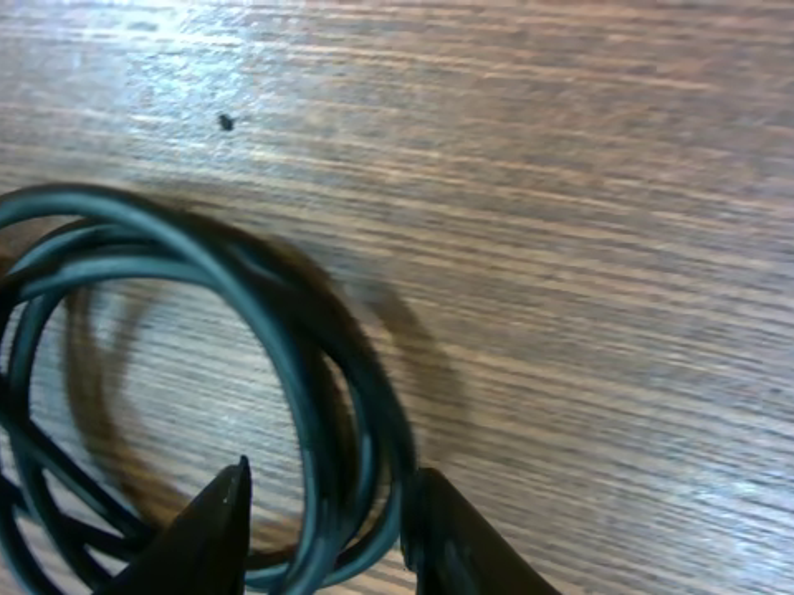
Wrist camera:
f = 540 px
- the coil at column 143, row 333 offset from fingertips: left: 0.043 m, up: 0.013 m, forward: 0.035 m
